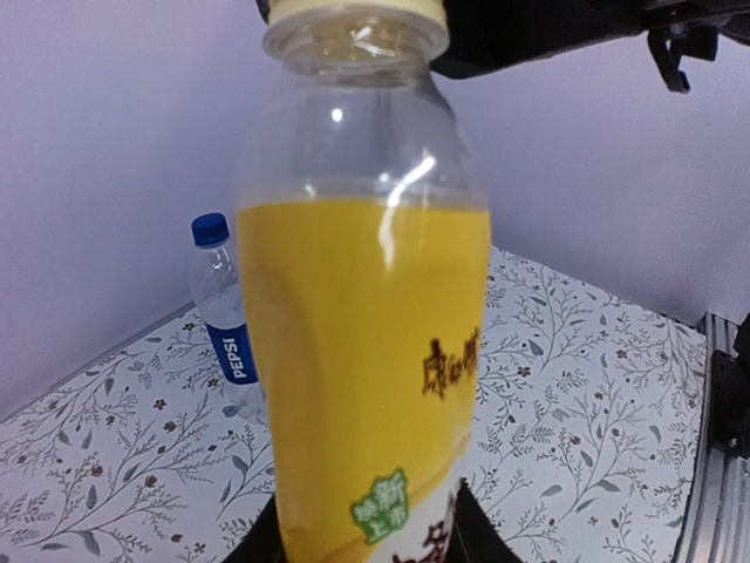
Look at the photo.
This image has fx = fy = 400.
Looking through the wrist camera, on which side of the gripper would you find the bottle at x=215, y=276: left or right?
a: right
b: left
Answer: b
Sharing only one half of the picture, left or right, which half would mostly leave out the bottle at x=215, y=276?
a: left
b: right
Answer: b
